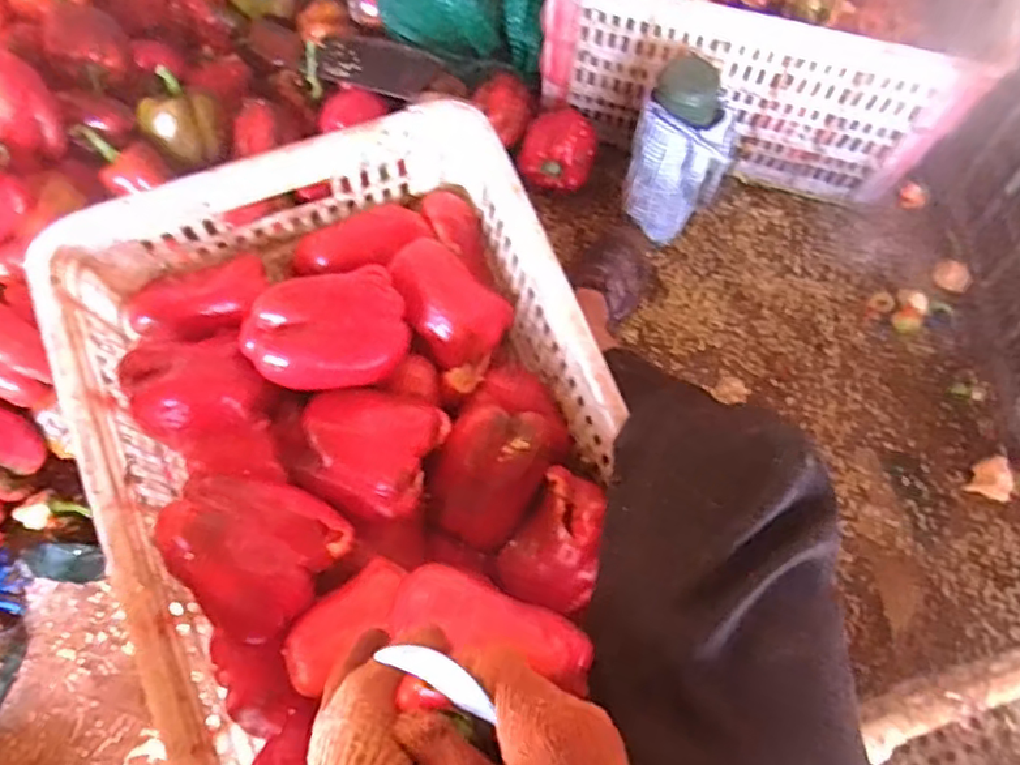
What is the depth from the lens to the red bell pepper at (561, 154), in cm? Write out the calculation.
Edges: (557, 107), (556, 192)
Actual size across the view: about 11.5 cm
Apparent size = sqrt((557 - 556)^2 + (192 - 107)^2) = 85 px
Focal length: about 760 px
Depth = focal length * actual size / apparent size = 760 * 11.5 / 85 = 102.8 cm
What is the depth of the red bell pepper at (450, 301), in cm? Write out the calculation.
Edges: (392, 259), (494, 351)
Actual size across the view: about 11.9 cm
Apparent size = sqrt((494 - 392)^2 + (351 - 259)^2) = 137 px
Depth = focal length * actual size / apparent size = 760 * 11.9 / 137 = 66.0 cm
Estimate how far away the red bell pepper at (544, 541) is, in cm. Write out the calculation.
Edges: (590, 480), (528, 603)
Actual size across the view: about 10.6 cm
Apparent size = sqrt((590 - 528)^2 + (603 - 480)^2) = 138 px
Depth = focal length * actual size / apparent size = 760 * 10.6 / 138 = 58.4 cm
